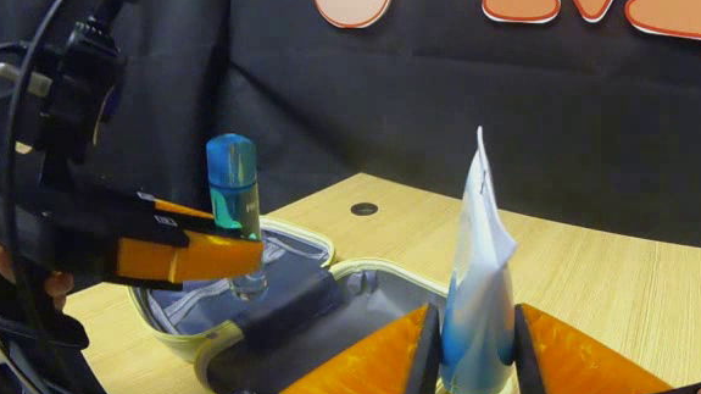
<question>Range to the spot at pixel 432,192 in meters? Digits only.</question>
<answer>0.732</answer>
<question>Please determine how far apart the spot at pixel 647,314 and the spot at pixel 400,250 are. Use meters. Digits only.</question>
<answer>0.373</answer>
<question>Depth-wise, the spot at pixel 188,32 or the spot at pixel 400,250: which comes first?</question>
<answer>spot at pixel 400,250</answer>
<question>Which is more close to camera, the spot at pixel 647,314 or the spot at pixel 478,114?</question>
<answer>spot at pixel 647,314</answer>
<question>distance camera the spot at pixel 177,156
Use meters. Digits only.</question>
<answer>0.874</answer>
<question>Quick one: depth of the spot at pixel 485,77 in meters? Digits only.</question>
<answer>0.517</answer>
